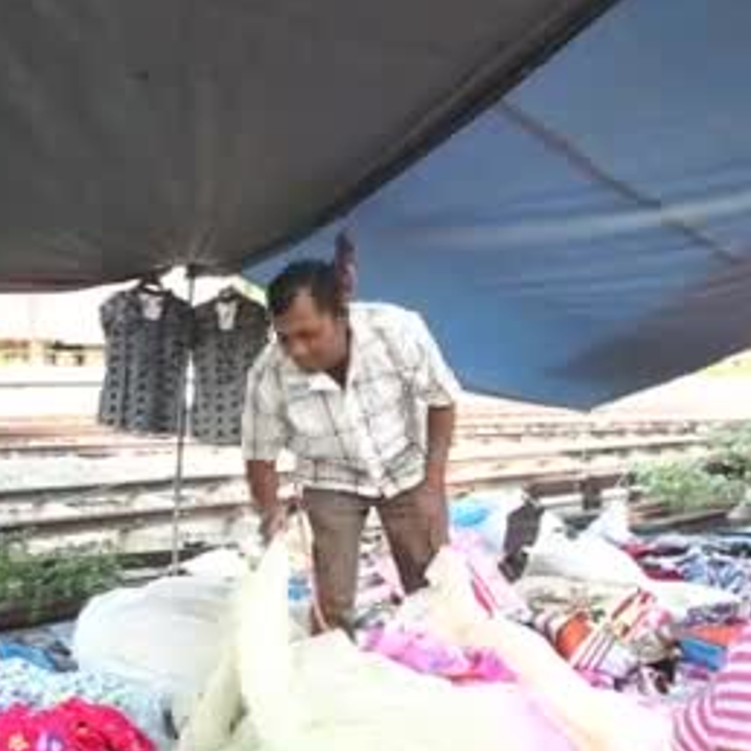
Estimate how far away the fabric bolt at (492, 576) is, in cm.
312.3
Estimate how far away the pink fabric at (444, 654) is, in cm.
271.9
